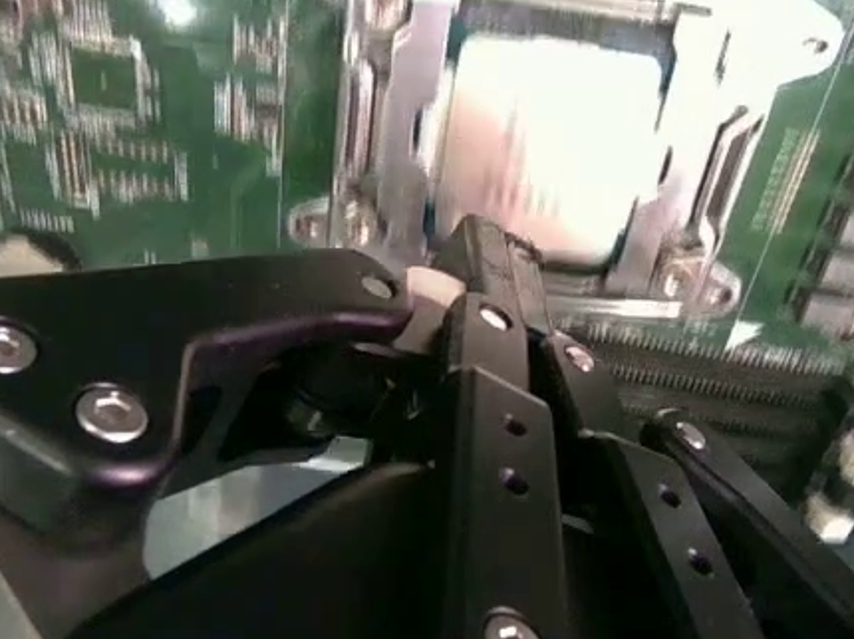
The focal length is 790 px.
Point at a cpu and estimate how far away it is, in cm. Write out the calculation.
Position in the image: (545, 143)
Edges: (421, 130), (656, 161)
Span in the image = √((656 - 421)² + (161 - 130)²) = 237 px
Real span ≈ 4.8 cm
Distance from the camera = focal length × real span / span in the image = 790 × 4.8 / 237 = 16.0 cm
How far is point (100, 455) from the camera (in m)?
0.066
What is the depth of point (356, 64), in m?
0.155
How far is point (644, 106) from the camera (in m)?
0.152
